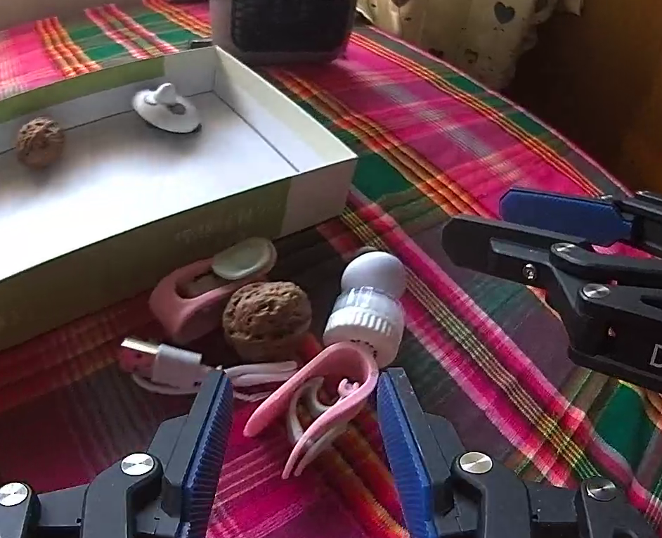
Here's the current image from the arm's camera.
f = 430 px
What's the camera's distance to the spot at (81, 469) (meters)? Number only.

0.110

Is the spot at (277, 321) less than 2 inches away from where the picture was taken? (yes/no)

no

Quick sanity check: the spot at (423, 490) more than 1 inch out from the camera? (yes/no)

yes

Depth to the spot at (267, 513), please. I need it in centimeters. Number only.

11.6

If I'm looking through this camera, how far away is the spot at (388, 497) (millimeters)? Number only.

127

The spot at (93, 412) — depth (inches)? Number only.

4.9

